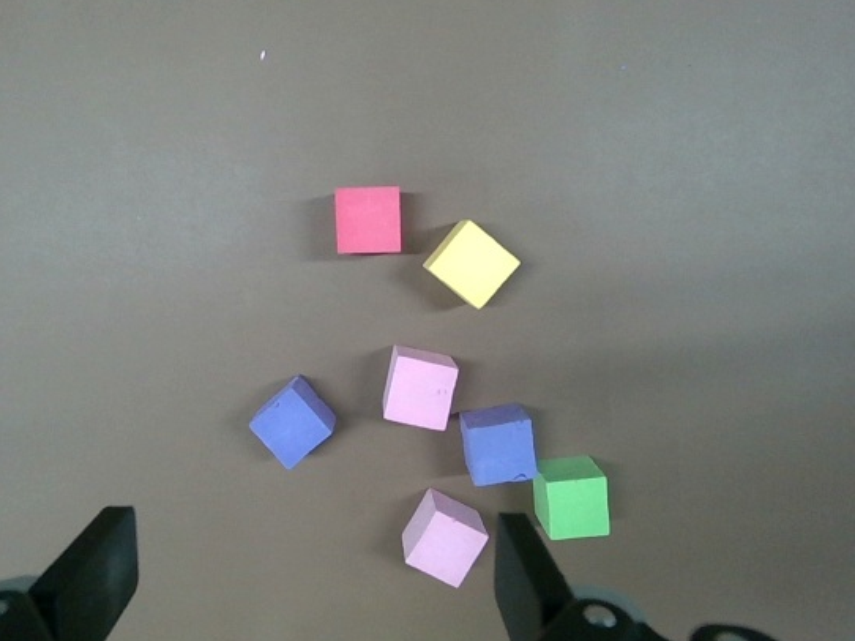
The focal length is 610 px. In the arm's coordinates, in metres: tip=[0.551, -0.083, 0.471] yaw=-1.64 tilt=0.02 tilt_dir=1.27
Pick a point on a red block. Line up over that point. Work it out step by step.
Red block: at (366, 210)
Going straight down, the gripper lands at: (356, 334)
Error right in the picture ≈ 0.013 m
Error up in the picture ≈ 0.122 m
Picture right, in the arm's axes = (cos(yaw), sin(yaw)) = (cos(-1.64), sin(-1.64)) = (-0.069, -0.998)
Picture up, in the arm's axes = (-sin(yaw), cos(yaw)) = (0.998, -0.069)
Move = error right * picture right + error up * picture up = 0.013 * (-0.069, -0.998) + 0.122 * (0.998, -0.069) = (0.121, -0.021) m
New position = tip + move = (0.551, -0.083) + (0.121, -0.021) = (0.672, -0.104) m
Length of the move = sqrt(0.121^2 + (-0.021)^2) = 0.123 m
Lined up to begin with (within 0.02 m)? 0.123 >= 0.02, so no
